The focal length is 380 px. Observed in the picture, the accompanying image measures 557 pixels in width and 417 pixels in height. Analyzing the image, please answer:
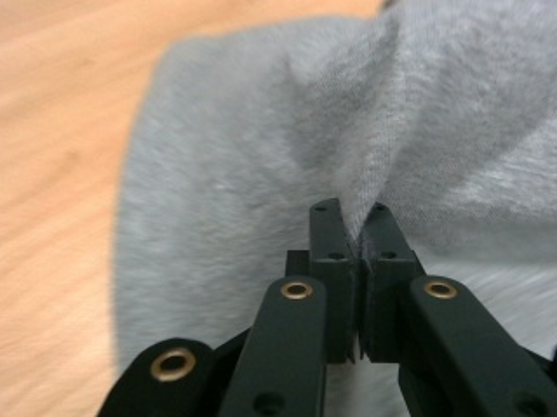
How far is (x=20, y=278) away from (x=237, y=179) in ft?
0.328

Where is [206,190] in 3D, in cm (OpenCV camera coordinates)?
(-3.1, -0.8, 16.9)

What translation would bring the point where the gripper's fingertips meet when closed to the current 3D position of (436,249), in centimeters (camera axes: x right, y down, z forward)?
(4.0, 0.9, 2.6)

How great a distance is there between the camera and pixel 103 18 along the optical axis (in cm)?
24.2

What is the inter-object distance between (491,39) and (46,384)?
20.6 centimetres

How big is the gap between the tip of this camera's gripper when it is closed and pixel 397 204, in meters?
0.035

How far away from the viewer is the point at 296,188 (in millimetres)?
160

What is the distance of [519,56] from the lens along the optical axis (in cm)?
13.2

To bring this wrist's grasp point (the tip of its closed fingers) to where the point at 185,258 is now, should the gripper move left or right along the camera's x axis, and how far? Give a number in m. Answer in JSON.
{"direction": "left", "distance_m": 0.056}

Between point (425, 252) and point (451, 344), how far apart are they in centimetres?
8.7

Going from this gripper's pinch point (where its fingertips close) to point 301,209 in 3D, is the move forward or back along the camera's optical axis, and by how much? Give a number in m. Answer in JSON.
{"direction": "forward", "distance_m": 0.042}

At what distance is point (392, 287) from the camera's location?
0.258 feet

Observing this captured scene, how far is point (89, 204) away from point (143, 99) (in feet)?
0.191

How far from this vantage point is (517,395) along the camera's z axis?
0.046 m

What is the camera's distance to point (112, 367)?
14.1cm

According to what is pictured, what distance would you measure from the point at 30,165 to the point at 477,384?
0.212 m

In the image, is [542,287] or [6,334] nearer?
[542,287]

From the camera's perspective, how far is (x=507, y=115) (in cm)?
13.6

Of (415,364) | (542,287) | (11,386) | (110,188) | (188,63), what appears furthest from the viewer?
(188,63)

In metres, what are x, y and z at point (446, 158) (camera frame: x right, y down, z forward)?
(0.062, -0.018, 0.134)

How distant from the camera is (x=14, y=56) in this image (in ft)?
0.765

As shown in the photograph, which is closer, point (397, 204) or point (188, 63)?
point (397, 204)

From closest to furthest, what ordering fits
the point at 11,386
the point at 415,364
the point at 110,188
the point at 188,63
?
the point at 415,364 < the point at 11,386 < the point at 110,188 < the point at 188,63

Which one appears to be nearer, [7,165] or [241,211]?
[241,211]

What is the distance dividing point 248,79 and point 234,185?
0.193 feet

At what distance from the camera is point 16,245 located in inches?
6.84

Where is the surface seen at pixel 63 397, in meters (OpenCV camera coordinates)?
(-0.078, 0.069, 0.142)
